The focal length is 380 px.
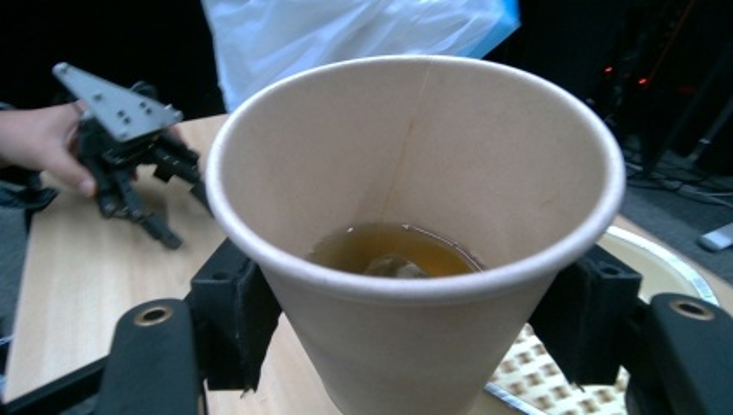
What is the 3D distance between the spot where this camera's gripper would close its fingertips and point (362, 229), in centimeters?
2.5

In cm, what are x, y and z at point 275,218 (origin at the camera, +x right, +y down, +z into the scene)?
(-2.2, 0.3, 9.0)

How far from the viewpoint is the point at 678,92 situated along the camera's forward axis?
5.575 ft

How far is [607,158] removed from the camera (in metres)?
0.06

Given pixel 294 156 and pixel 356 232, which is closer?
pixel 294 156

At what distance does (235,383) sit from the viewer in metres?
0.07

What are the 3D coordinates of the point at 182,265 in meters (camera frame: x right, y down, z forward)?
(-0.176, 0.056, 0.359)

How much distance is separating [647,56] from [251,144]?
2.26 meters

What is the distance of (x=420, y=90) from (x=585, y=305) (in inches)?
2.41

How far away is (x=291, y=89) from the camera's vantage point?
0.09 meters

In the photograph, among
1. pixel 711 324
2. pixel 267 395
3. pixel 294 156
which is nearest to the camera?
pixel 711 324

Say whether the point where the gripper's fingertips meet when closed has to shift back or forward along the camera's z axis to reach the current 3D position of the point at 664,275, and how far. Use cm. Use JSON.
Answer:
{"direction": "forward", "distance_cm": 10.3}

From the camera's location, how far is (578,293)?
0.239 feet

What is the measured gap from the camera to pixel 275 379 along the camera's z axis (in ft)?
0.91

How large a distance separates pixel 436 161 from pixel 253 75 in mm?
197

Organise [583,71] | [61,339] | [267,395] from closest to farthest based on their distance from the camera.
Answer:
[267,395], [61,339], [583,71]

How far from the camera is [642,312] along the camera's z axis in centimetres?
7.0

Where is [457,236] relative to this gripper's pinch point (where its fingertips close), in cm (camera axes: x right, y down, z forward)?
(2.2, 0.3, 1.4)

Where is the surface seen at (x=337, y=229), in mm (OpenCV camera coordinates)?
(-9, 7, 127)

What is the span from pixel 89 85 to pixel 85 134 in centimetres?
4.7

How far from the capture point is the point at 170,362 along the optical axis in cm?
5.5

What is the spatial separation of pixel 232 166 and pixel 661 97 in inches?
90.60

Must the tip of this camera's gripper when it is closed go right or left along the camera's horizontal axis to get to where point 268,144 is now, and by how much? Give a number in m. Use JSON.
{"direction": "left", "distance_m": 0.030}

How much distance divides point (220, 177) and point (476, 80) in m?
0.06

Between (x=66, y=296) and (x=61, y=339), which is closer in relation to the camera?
(x=61, y=339)

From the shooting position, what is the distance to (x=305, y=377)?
28.0 centimetres

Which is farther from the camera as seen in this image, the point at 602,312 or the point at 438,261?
the point at 438,261
